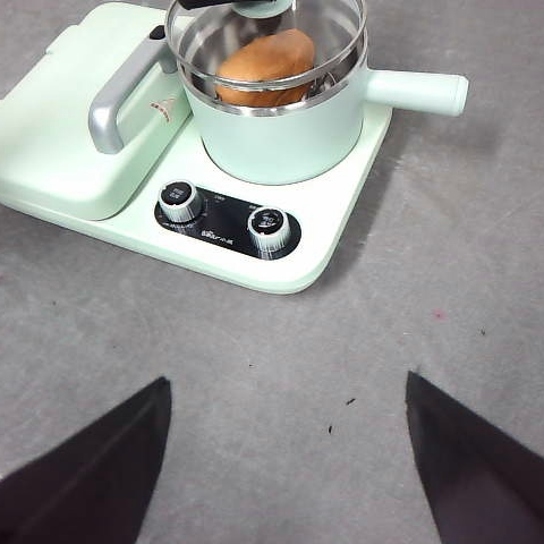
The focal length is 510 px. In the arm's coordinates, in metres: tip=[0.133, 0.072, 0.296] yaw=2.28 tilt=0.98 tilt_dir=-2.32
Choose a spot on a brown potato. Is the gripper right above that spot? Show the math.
Brown potato: at (268, 59)
Going straight down, the gripper lands at: (348, 543)
Offset right in the picture ≈ -0.036 m
Offset up in the picture ≈ 0.329 m
Picture right, in the arm's axes = (cos(yaw), sin(yaw)) = (cos(2.28), sin(2.28)) = (-0.651, 0.759)
Picture up, in the arm's axes = (-sin(yaw), cos(yaw)) = (-0.759, -0.651)
Move = offset right × picture right + offset up × picture up = -0.036 × (-0.651, 0.759) + 0.329 × (-0.759, -0.651) = (-0.226, -0.242) m
Target = tip + move = (0.133, 0.072) + (-0.226, -0.242) = (-0.093, -0.170) m
Length of the move = √((-0.226)² + (-0.242)²) = 0.331 m
Lined up (within 0.02 m)? 0.331 ≥ 0.02, so no
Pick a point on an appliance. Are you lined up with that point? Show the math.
Appliance: at (255, 255)
Going straight down, the gripper lands at: (348, 543)
Offset right in the picture ≈ -0.060 m
Offset up in the picture ≈ 0.199 m
Picture right, in the arm's axes = (cos(yaw), sin(yaw)) = (cos(2.28), sin(2.28)) = (-0.651, 0.759)
Picture up, in the arm's axes = (-sin(yaw), cos(yaw)) = (-0.759, -0.651)
Move = offset right × picture right + offset up × picture up = -0.060 × (-0.651, 0.759) + 0.199 × (-0.759, -0.651) = (-0.112, -0.175) m
Target = tip + move = (0.133, 0.072) + (-0.112, -0.175) = (0.021, -0.103) m
Length of the move = √((-0.112)² + (-0.175)²) = 0.208 m
Lined up (within 0.02 m)? 0.208 ≥ 0.02, so no
